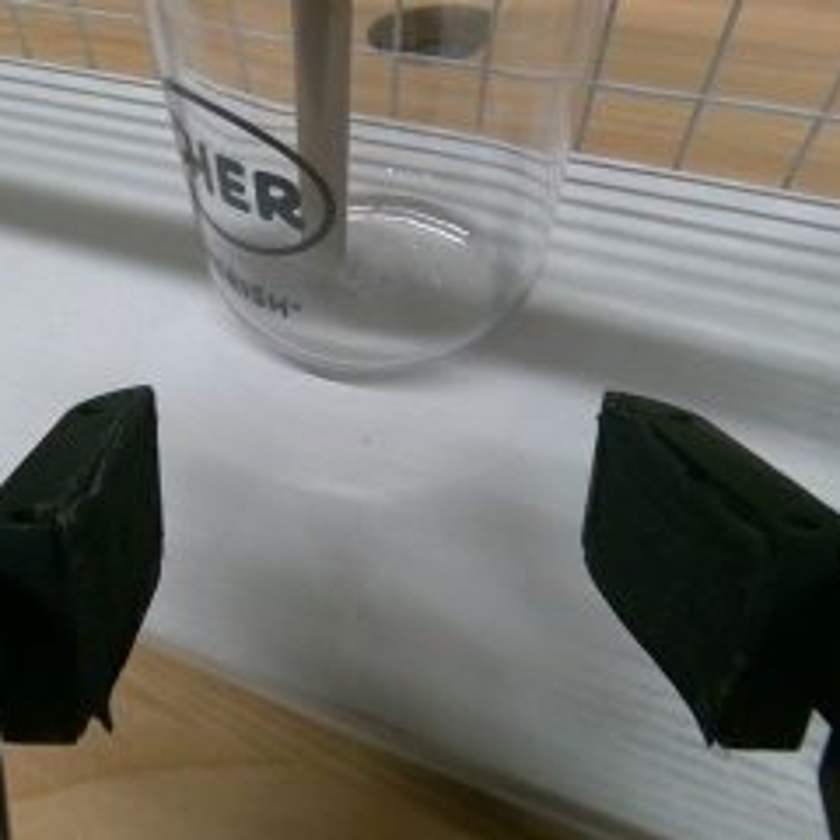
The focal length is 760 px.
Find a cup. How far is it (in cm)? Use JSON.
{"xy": [372, 113], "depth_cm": 10.5}
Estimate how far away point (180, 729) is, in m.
0.14
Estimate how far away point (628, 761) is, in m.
0.11
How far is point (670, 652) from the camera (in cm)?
8.2
